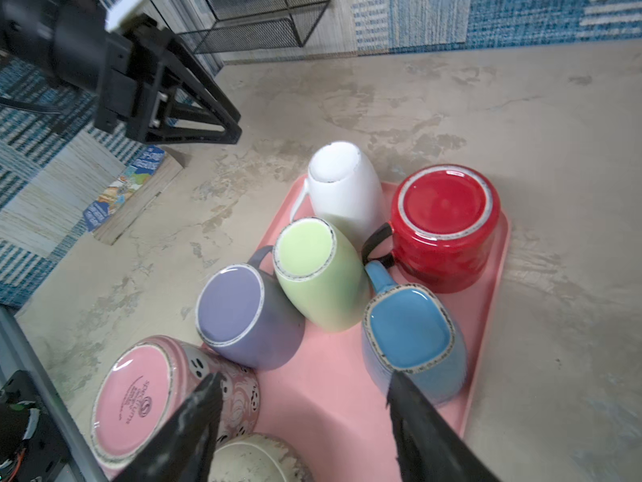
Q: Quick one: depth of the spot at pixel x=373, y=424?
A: about 24.3 centimetres
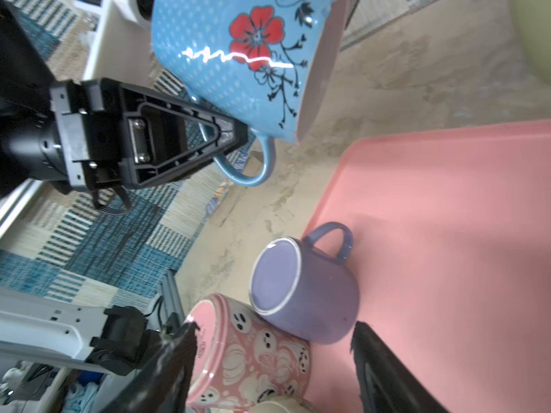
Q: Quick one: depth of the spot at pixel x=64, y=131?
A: about 14.4 centimetres
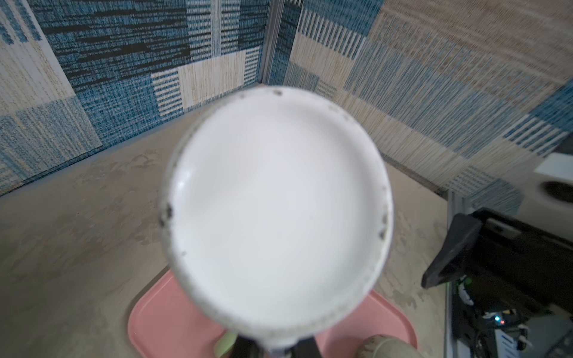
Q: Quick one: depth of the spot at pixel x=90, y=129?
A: about 41.1 centimetres
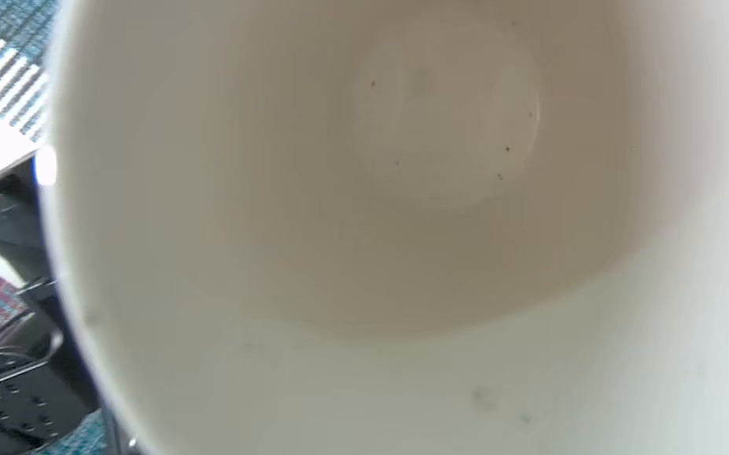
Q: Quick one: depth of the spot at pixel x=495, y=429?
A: about 8.3 centimetres
